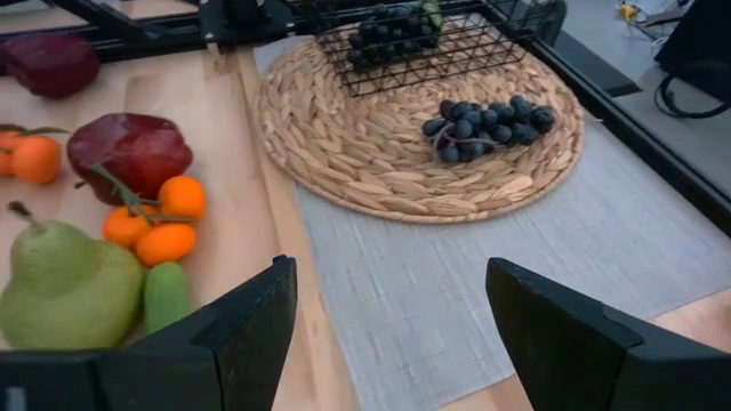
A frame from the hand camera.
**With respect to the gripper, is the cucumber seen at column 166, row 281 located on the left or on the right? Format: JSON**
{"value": "left"}

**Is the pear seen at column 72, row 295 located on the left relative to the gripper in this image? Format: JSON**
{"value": true}

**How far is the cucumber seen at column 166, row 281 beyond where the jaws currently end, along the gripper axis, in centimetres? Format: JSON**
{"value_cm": 12.5}

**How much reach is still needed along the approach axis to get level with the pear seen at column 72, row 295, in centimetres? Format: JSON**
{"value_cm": 8.9}

